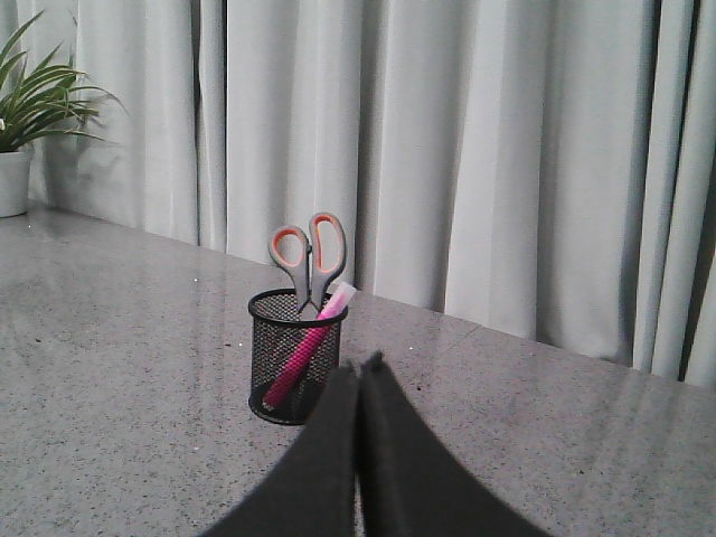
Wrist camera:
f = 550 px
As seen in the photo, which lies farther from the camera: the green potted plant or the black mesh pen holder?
green potted plant
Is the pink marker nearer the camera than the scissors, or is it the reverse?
pink marker
